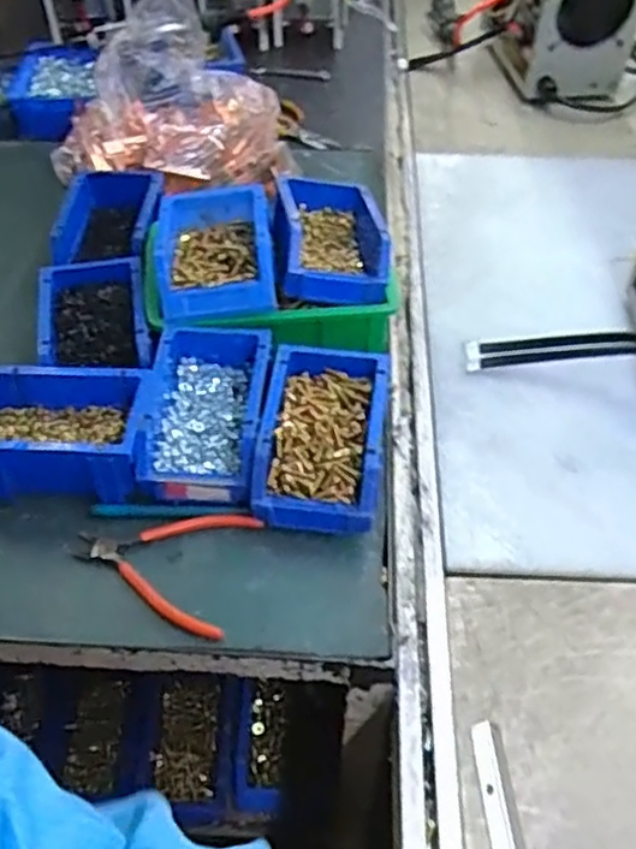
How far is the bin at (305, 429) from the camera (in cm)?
68.5
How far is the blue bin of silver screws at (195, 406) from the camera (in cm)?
70.3
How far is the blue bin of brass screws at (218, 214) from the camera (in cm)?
77.6
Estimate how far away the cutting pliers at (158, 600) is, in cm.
63.6
